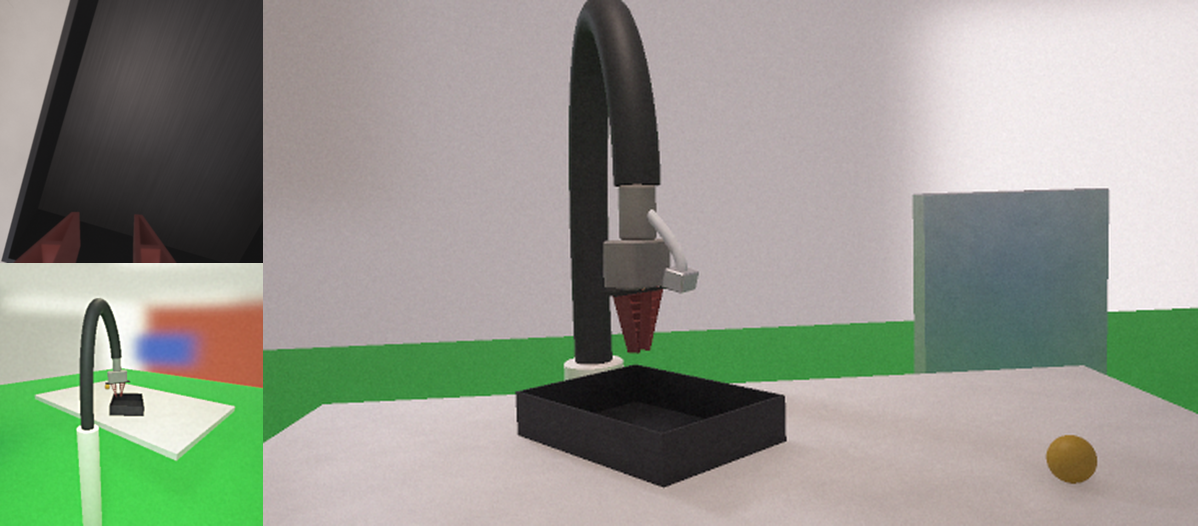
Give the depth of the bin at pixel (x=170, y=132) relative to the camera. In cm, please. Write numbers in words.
Seventeen centimetres.
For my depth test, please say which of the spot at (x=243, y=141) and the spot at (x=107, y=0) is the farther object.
The spot at (x=243, y=141).
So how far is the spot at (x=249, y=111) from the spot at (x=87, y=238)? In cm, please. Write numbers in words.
Fifteen centimetres.
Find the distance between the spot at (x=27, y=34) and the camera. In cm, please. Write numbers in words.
Fifteen centimetres.
